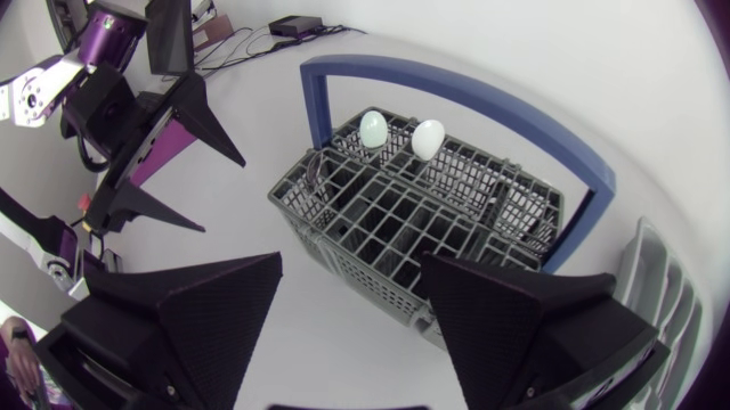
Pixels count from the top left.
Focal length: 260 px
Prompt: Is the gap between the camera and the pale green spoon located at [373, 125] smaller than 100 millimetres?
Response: nope

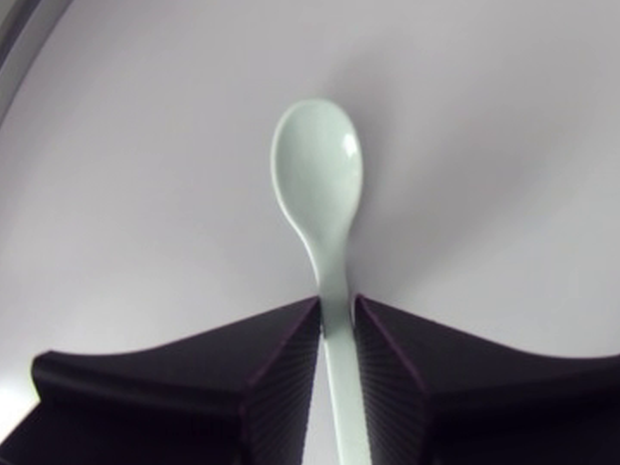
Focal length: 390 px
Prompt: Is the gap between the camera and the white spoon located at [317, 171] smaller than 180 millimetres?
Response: yep

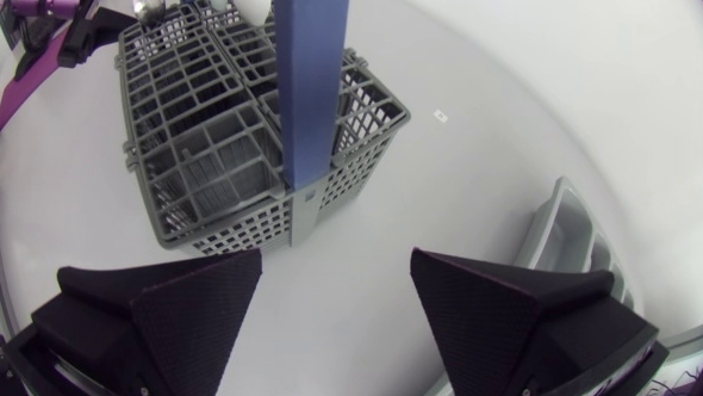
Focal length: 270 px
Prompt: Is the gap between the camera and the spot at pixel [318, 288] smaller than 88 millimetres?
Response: nope

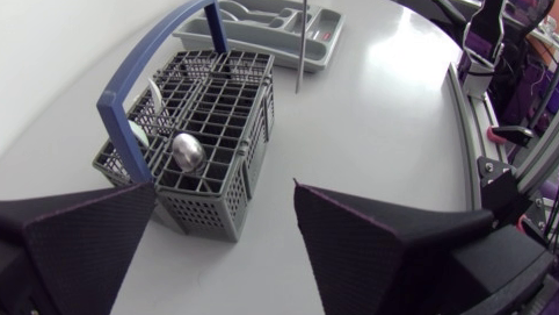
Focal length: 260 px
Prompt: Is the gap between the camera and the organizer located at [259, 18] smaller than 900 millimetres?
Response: yep

